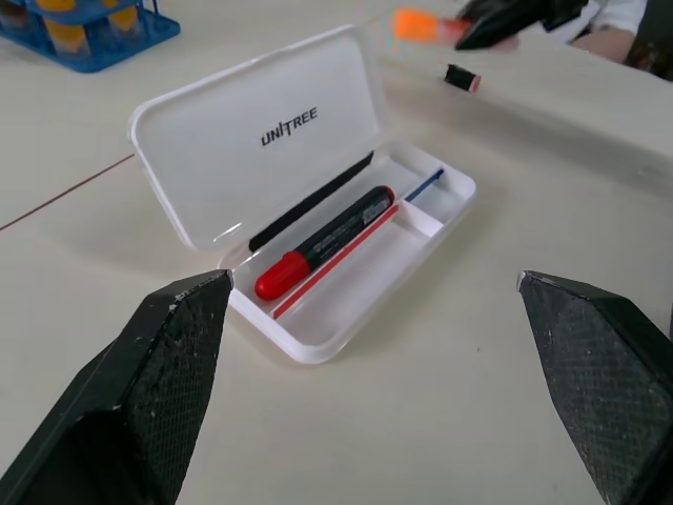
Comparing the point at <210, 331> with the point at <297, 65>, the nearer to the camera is the point at <210, 331>.
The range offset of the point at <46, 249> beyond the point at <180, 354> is 18cm.
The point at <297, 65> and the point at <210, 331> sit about 23cm from each other.
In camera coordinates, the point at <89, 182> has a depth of 29cm.
